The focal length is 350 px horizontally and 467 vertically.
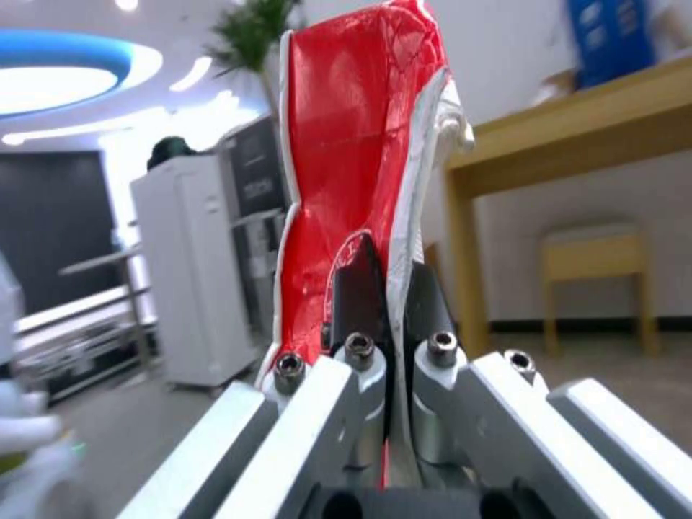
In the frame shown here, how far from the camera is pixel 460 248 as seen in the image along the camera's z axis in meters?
1.464

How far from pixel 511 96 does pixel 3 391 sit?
2.136 meters

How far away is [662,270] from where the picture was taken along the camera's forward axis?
4.673 ft

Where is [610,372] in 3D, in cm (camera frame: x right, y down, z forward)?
(96.5, 31.7, 128.7)

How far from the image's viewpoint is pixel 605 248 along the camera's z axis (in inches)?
51.60

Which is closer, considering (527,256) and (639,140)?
(639,140)

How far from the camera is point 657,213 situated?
55.51 inches

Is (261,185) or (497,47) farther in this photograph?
(261,185)

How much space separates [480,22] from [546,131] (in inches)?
26.13

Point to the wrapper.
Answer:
(354, 158)

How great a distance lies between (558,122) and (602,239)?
1.283 feet

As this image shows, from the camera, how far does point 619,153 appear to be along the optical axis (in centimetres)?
135.2

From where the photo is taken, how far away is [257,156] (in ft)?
9.488

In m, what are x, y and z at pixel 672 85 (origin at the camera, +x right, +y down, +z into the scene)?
(0.962, -0.383, 1.044)

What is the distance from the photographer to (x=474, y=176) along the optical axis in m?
1.539

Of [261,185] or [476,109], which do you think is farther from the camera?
[261,185]

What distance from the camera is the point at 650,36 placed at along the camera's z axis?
1076 mm

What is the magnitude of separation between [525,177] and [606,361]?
63.4cm
